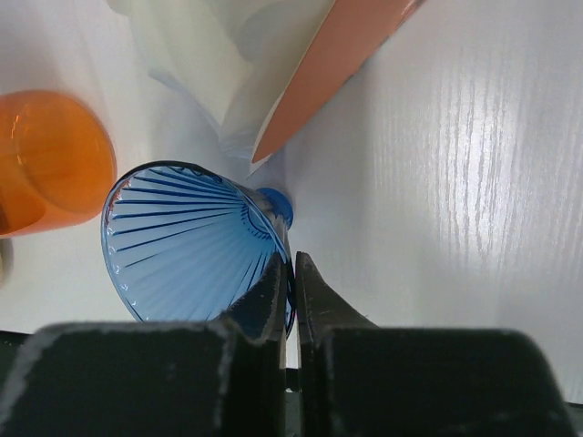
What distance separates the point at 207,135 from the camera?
21.0 cm

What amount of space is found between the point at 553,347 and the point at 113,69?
0.302 meters

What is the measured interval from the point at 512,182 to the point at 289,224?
0.388ft

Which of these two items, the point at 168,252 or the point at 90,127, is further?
the point at 90,127

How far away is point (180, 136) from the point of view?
215mm

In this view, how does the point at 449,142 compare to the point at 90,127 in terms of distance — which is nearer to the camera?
the point at 449,142

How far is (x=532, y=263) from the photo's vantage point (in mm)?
185

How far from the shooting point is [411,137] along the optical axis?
0.593 ft

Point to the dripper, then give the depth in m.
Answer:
(196, 247), 0.182 m

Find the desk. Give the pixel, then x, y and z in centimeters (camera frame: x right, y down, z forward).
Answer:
[474,182], at (9.1, -1.9, 18.0)

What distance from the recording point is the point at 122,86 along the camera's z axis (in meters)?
0.215

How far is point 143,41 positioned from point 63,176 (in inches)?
4.08

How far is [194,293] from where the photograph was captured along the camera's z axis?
175 millimetres

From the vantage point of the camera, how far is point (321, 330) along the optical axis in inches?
2.83

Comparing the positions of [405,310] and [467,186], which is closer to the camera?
[467,186]

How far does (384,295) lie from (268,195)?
9.2cm

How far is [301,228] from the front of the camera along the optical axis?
21.3 cm

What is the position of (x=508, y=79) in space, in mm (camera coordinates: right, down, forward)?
(98, -65, 161)

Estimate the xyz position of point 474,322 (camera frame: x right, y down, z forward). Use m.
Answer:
(0.103, 0.059, 0.205)
